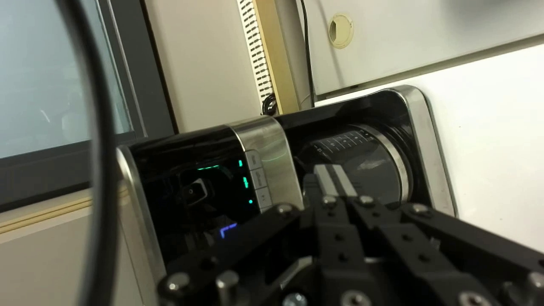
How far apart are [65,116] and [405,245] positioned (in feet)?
2.047

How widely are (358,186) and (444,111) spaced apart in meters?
0.148

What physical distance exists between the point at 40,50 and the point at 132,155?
47.6 centimetres

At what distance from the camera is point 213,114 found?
648mm

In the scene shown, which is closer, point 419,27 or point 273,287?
point 273,287

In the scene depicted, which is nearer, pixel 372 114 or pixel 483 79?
pixel 483 79

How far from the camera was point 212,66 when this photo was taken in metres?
0.648

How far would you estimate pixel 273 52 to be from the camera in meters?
0.660

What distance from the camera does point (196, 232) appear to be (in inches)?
9.68

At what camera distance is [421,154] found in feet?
1.217

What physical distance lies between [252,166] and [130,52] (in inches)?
17.03

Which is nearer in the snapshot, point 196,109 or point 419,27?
point 419,27

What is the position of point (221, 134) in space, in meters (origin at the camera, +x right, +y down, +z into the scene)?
(-0.043, -0.017, 0.263)

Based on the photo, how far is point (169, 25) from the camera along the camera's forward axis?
599 millimetres

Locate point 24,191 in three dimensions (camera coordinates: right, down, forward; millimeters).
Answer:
(-371, 55, 465)

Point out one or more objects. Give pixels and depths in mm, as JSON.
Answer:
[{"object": "coffee maker", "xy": [276, 144], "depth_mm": 275}]

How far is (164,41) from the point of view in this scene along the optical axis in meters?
0.593

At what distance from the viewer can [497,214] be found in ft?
1.171
